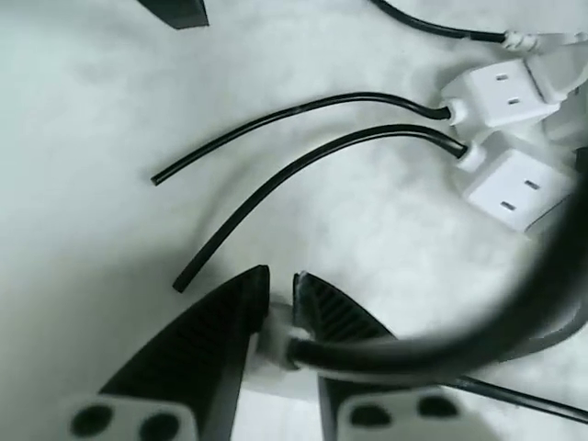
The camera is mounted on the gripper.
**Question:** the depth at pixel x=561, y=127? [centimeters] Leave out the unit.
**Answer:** 19.8

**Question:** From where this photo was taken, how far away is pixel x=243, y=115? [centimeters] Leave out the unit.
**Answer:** 15.5

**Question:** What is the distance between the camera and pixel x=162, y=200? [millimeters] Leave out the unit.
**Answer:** 138

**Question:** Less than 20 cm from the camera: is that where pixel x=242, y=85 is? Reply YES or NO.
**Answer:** YES

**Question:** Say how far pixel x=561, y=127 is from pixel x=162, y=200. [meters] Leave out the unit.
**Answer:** 0.185

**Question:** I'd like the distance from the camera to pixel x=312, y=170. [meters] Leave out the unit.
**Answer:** 0.160

